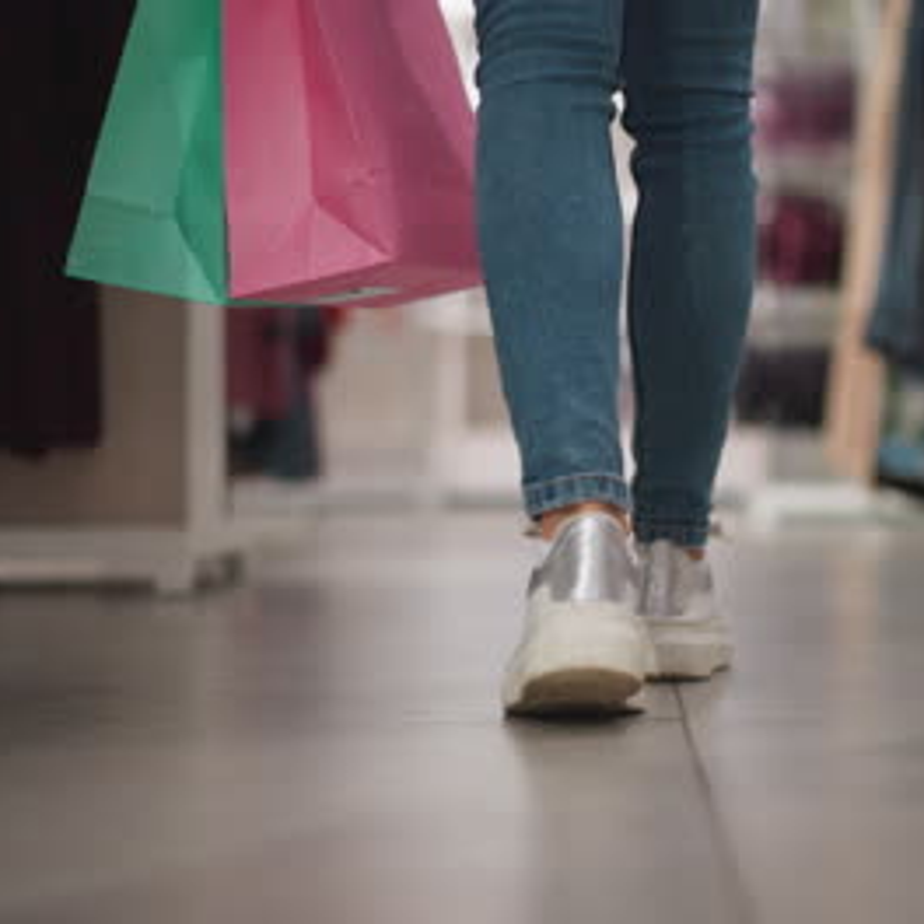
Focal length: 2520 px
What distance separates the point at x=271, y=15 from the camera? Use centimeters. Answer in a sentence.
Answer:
The camera sees the point at x=271, y=15 at a depth of 175cm.
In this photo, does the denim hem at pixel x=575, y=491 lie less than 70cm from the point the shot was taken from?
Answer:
No
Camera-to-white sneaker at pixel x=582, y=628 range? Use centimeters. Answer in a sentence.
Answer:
The depth at the white sneaker at pixel x=582, y=628 is 161cm.
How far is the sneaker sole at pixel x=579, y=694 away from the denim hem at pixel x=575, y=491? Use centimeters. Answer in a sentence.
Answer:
The 3D distance between the sneaker sole at pixel x=579, y=694 and the denim hem at pixel x=575, y=491 comes to 13cm.
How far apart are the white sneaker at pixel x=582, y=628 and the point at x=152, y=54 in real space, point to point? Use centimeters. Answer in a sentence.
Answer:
The distance separating the white sneaker at pixel x=582, y=628 and the point at x=152, y=54 is roughly 54cm.
